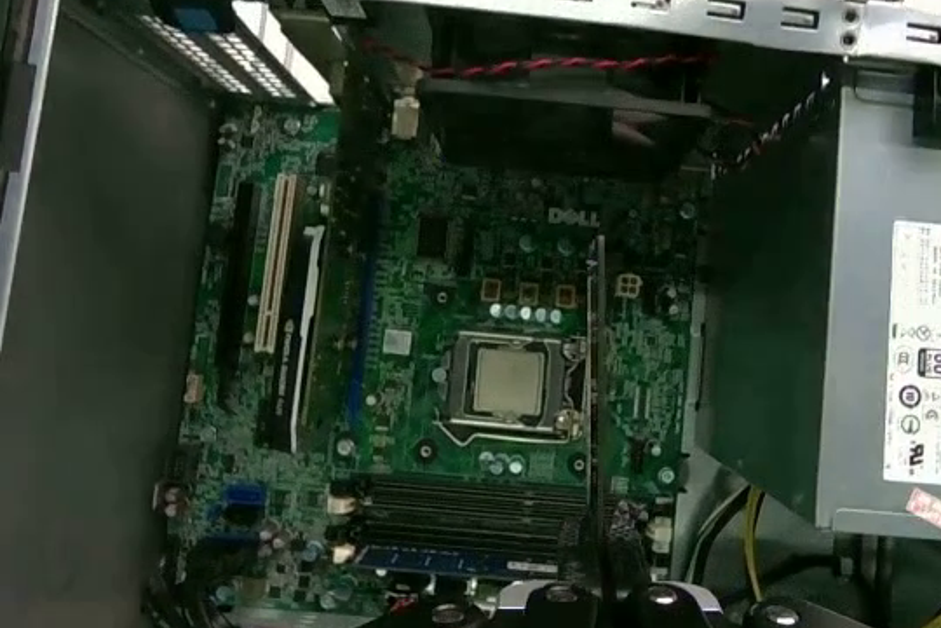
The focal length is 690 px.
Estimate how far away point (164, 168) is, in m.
0.308
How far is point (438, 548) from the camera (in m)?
0.325
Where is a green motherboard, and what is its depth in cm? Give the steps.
Pixel: (385, 433)
Opposite edges: (192, 346), (684, 414)
Size in the image = sqrt((684 - 192)^2 + (414 - 346)^2) = 497 px
True size: about 24.3 cm
Depth = focal length * true size / size in the image = 690 * 24.3 / 497 = 33.7 cm
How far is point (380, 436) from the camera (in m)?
0.336
